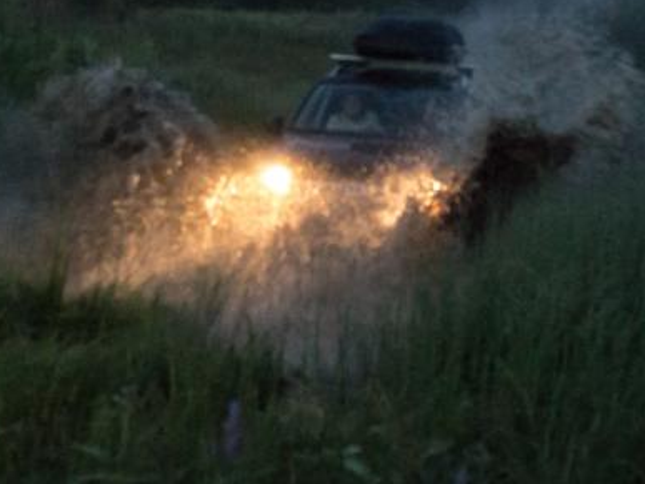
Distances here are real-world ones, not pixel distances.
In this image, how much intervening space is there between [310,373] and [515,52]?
15.8 m

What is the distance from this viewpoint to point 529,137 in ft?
34.5

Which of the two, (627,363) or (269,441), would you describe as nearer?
(269,441)

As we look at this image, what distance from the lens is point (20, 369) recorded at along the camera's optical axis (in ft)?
14.8

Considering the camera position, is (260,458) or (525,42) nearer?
(260,458)

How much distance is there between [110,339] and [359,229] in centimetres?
322

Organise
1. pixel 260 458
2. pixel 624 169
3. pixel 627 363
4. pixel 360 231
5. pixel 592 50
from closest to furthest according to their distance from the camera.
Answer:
1. pixel 260 458
2. pixel 627 363
3. pixel 360 231
4. pixel 624 169
5. pixel 592 50

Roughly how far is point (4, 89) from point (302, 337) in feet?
37.9

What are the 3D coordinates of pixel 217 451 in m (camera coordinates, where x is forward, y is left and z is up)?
(3.59, 0.31, -0.61)

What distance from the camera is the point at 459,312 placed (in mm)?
5057

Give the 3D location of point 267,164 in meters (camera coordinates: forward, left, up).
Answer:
(10.49, 0.47, 0.66)

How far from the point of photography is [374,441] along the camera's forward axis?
379cm

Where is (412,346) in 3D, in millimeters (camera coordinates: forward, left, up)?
(4841, -333, -395)

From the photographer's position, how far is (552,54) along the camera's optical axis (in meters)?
18.7

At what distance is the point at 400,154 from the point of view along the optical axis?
1022 cm

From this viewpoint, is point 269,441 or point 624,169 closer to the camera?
point 269,441

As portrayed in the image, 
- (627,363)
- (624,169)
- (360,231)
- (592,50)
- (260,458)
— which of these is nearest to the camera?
(260,458)

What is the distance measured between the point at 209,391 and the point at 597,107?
29.9 feet

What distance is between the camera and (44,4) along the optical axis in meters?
30.9

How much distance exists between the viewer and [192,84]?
21081mm

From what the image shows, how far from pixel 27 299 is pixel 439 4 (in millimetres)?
72242

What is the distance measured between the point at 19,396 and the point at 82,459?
0.70 metres

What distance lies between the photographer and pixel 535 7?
51.9 m
